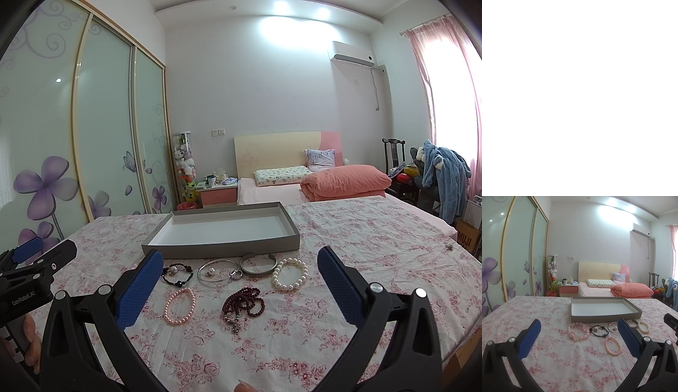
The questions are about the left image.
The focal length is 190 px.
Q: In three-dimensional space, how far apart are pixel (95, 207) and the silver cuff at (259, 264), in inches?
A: 48
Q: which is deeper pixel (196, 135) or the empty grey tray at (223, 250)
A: pixel (196, 135)
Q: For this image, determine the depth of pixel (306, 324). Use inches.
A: 7
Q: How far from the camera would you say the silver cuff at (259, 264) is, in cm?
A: 32
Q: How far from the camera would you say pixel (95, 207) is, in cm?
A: 99
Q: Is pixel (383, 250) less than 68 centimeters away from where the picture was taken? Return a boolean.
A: true
